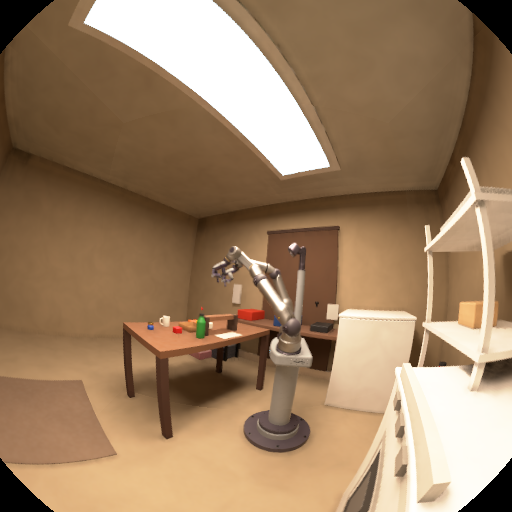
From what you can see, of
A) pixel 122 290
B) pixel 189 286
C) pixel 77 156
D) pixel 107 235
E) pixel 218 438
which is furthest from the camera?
pixel 189 286

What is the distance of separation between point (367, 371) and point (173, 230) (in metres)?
3.91

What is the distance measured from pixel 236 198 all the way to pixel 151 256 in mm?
1896

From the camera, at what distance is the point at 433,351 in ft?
4.92

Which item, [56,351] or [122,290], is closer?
[56,351]

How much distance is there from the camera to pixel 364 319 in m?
1.54

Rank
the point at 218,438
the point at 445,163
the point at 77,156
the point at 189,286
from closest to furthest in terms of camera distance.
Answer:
the point at 218,438 < the point at 445,163 < the point at 77,156 < the point at 189,286

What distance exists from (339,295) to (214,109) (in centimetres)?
248.2

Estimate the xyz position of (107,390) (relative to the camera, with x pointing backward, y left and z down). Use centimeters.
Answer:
(-117.1, 141.2, 127.9)

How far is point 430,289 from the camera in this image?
0.86 meters

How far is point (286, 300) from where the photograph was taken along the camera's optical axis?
150.9cm

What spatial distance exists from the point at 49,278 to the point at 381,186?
191.65 inches

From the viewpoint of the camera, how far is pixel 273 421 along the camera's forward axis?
110.3cm

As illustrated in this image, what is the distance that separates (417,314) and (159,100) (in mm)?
3489

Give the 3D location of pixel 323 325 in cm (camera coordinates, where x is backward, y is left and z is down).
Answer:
(-209.9, -78.6, 80.9)

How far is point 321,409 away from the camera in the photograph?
1.45 metres

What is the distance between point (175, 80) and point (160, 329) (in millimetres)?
1946

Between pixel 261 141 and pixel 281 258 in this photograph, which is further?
pixel 281 258

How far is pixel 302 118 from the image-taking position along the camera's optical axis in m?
1.24

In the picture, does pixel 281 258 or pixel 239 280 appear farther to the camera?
pixel 239 280

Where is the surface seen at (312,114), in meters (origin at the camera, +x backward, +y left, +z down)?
(-1.213, -0.441, -1.104)

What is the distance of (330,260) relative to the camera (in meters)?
2.48

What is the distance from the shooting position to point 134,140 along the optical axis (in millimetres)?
1630
